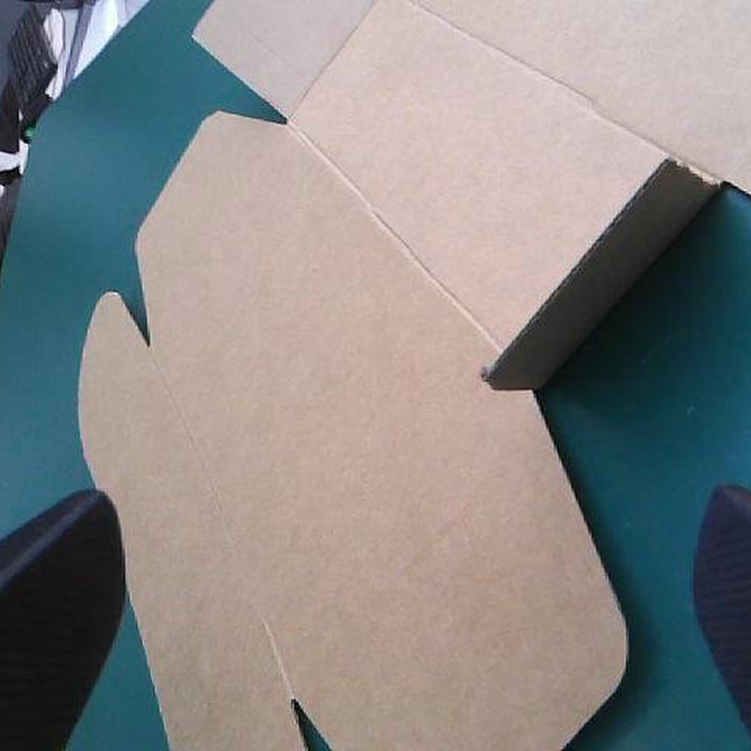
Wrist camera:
> Tell me whether the flat sheet @ 368,471 is left or right of the end effector. Tell me briefly.
Left, that's it.
> Forward gap along the gripper's axis between gripper tips and the flat sheet @ 368,471? In inches, please. Tell me briefly.
Roughly 8.2 inches ahead of the tips.
